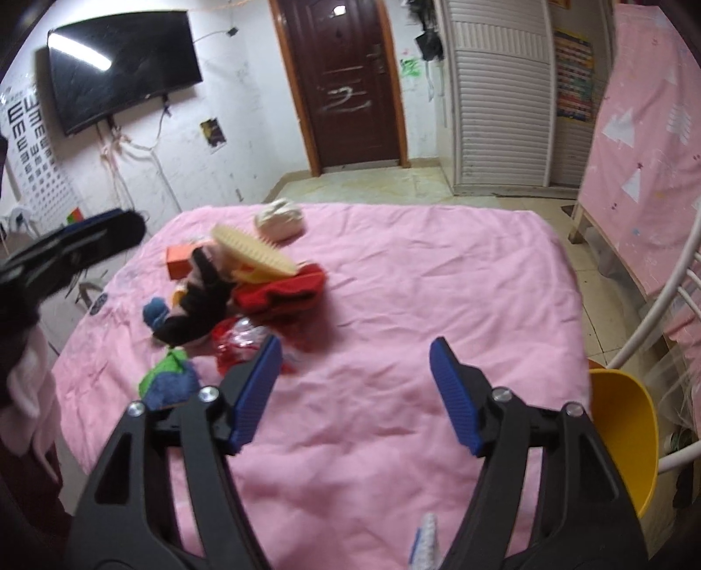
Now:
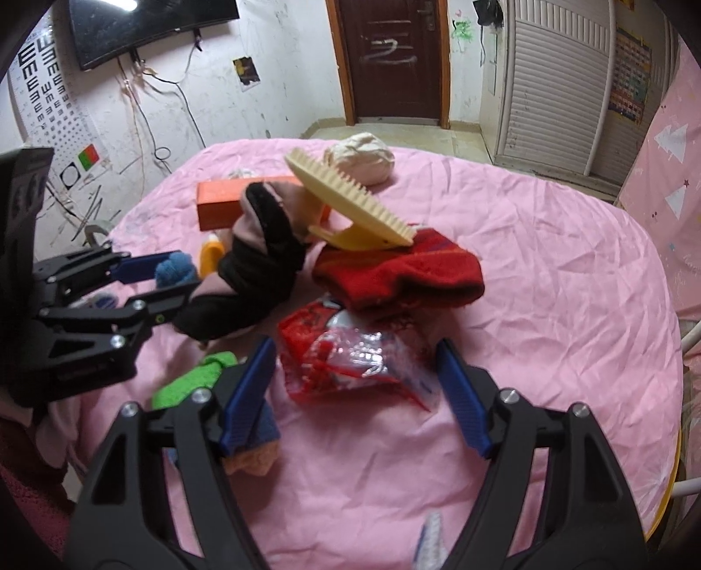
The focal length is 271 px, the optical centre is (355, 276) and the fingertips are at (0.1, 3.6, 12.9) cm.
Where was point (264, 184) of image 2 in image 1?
[203, 248]
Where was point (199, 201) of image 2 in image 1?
[167, 261]
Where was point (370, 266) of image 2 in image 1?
[256, 289]
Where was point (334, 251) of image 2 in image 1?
[246, 285]
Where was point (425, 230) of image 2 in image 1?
[309, 265]
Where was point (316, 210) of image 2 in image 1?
[236, 261]
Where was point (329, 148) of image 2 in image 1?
[258, 214]
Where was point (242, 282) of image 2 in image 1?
[192, 308]
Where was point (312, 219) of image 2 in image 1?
[234, 267]
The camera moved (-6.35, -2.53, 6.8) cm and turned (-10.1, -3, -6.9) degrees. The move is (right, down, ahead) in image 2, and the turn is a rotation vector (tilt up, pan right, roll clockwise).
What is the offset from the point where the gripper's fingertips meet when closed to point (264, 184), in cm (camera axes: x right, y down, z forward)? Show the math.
Match in image 1: (203, 248)
Lens distortion: too large to triangulate
Depth ~ 13.1 cm
Right of the camera ~ -4.8 cm
Down from the camera ~ -4.8 cm
Offset = (right, down, depth) - fingertips = (-4.8, -4.8, 13.1) - (0.1, 3.6, 12.9) = (-4.9, -8.4, 0.2) cm
Is that point where the fingertips would close? no
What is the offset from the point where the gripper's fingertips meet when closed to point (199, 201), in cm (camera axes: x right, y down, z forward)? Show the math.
Match in image 1: (167, 261)
Lens distortion: too large to triangulate
Depth ~ 13.8 cm
Right of the camera ~ -9.4 cm
Down from the camera ~ -4.4 cm
Offset = (right, down, depth) - fingertips = (-9.4, -4.4, 13.8) - (0.1, 3.6, 12.9) = (-9.5, -8.0, 0.9) cm
Is that point where the fingertips would close? no
